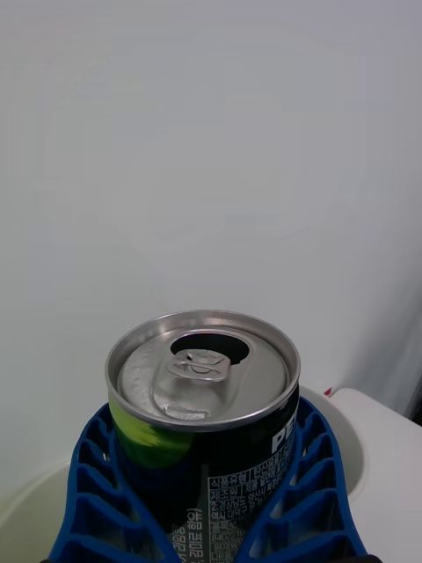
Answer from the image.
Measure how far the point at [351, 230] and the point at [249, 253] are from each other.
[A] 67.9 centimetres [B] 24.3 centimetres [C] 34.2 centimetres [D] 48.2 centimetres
B
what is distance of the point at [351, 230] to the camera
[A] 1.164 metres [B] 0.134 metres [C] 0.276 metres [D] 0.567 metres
D
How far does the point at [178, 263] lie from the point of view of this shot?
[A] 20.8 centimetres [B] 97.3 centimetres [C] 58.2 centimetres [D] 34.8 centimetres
D
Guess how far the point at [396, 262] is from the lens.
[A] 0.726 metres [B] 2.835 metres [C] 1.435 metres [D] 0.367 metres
A
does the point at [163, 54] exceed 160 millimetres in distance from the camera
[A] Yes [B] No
A
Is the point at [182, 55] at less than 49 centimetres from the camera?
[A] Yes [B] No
A
